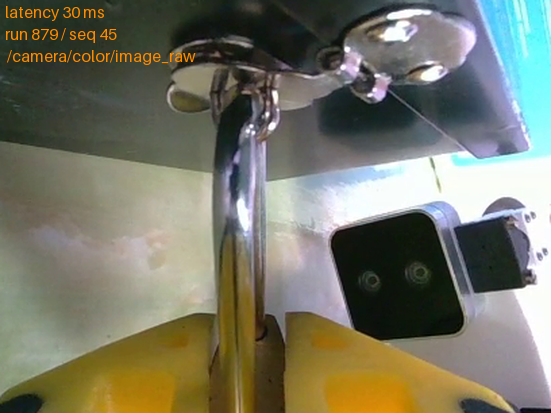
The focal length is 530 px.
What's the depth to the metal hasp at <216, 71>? It's about 6.5cm away.
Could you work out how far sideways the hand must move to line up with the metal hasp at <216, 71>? About 0.4cm left.
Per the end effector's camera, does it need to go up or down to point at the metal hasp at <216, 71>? Up, in the camera frame.
